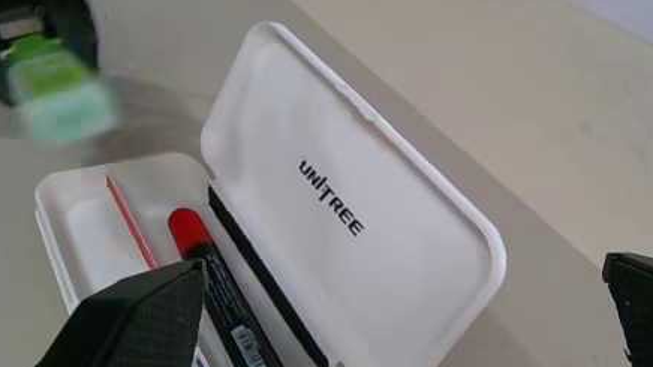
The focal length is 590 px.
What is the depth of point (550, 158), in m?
0.45
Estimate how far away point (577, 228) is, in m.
0.39
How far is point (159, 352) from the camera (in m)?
0.08
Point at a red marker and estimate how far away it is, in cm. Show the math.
Pixel: (232, 312)
Edges: (212, 322), (246, 303)
Size in the image = √((246 − 212)² + (322 − 303)²) = 39 px
Real size ≈ 1.7 cm
Depth = focal length × real size / size in the image = 590 × 1.7 / 39 = 25.7 cm
